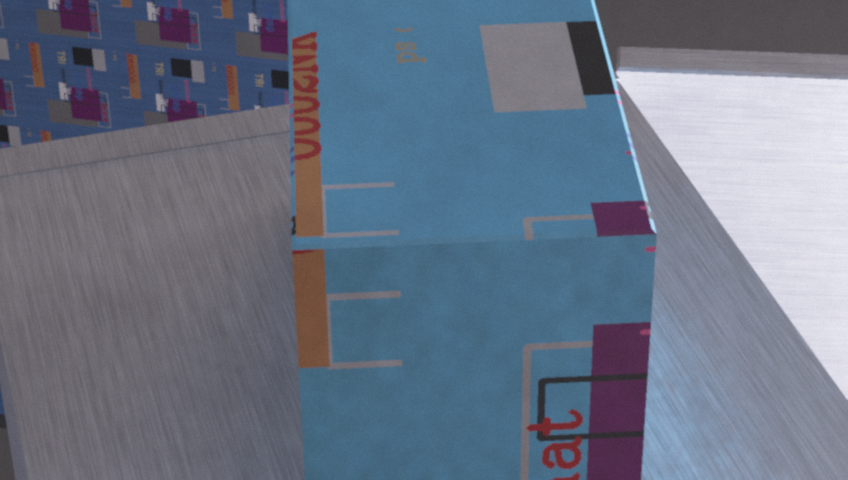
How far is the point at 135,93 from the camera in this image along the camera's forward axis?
3.488ft

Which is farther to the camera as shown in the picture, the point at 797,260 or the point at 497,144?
the point at 797,260

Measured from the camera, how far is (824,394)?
1.630 feet

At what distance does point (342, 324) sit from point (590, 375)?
0.159ft

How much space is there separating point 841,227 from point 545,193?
0.909 ft

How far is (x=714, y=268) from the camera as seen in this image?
0.54 metres

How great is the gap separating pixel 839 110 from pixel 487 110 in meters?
0.24

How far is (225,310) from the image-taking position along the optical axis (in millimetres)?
527

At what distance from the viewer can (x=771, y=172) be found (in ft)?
2.09

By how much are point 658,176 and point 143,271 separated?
5.58 inches

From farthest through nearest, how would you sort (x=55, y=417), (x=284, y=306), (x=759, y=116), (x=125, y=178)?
(x=759, y=116)
(x=125, y=178)
(x=284, y=306)
(x=55, y=417)

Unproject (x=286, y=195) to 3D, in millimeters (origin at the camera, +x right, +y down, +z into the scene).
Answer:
(-37, -12, 569)

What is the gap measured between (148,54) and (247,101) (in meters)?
0.05

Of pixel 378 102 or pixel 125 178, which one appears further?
pixel 125 178

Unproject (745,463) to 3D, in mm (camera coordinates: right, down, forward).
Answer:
(72, 50, 477)

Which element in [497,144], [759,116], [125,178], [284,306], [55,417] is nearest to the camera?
[497,144]

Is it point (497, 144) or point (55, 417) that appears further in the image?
point (55, 417)

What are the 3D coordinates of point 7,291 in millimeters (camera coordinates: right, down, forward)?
(-105, 13, 534)

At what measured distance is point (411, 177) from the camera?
396mm

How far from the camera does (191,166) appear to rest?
1.907 feet

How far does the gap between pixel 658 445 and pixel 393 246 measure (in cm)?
12.7

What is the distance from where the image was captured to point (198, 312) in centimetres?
52.6

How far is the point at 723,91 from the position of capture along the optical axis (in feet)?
2.05
